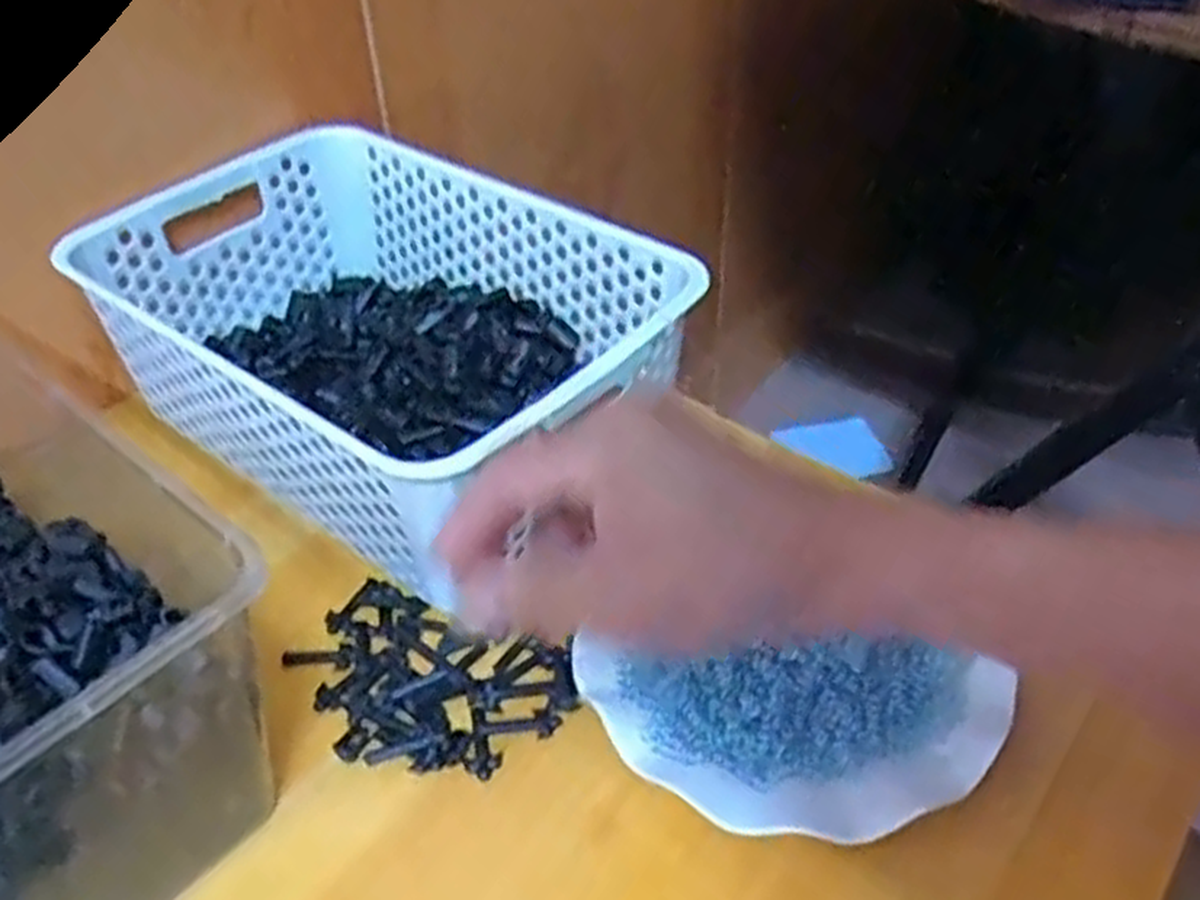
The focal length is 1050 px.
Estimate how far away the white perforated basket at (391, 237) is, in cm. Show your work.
Endpoints: (50, 253), (707, 290)
Real span ≈ 36.2 cm
Span in the image = √((707 − 50)² + (290 − 253)²) = 658 px
Depth = focal length × real span / span in the image = 1050 × 36.2 / 658 = 57.8 cm
